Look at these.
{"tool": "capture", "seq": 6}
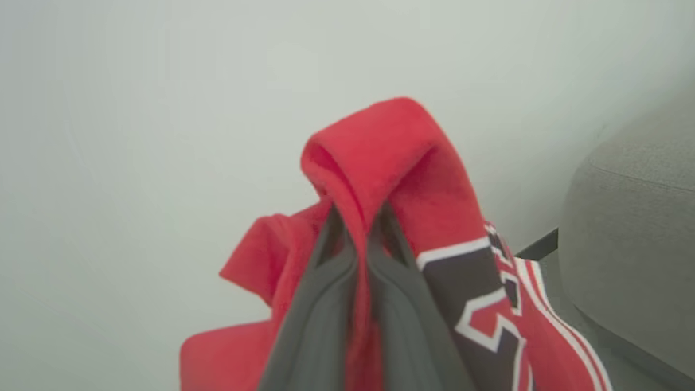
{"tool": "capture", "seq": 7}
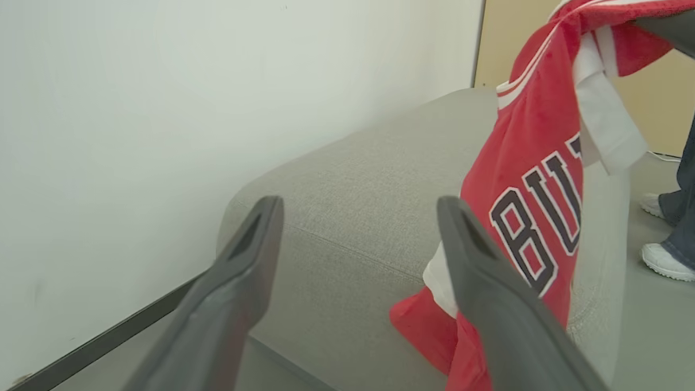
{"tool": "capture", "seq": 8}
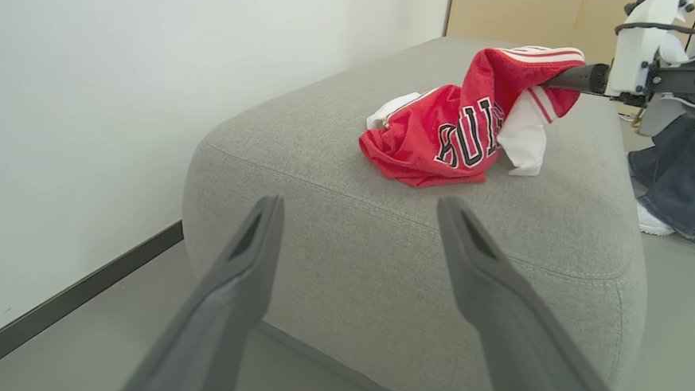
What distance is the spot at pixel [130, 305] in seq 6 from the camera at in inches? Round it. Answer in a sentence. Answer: The distance between the lens and the spot at pixel [130, 305] in seq 6 is 21 in.
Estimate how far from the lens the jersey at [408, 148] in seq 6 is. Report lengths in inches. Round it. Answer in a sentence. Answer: The scene depth at the jersey at [408, 148] in seq 6 is 3 in.
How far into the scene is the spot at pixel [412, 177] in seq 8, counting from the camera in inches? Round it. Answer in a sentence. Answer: From where the picture was taken, the spot at pixel [412, 177] in seq 8 is about 15 in away.
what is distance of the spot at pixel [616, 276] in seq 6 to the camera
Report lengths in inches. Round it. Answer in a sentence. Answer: The camera's distance to the spot at pixel [616, 276] in seq 6 comes out to 18 in.
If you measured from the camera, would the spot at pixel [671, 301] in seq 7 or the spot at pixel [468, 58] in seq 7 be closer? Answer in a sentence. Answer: Measured from the camera, the closer of the spot at pixel [671, 301] in seq 7 and the spot at pixel [468, 58] in seq 7 is the spot at pixel [671, 301] in seq 7.
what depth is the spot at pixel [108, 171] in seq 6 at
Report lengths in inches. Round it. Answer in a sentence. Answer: The spot at pixel [108, 171] in seq 6 lies at roughly 19 in from the camera.
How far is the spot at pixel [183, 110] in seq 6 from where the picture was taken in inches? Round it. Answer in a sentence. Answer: The spot at pixel [183, 110] in seq 6 has a depth from the camera of 19 in.
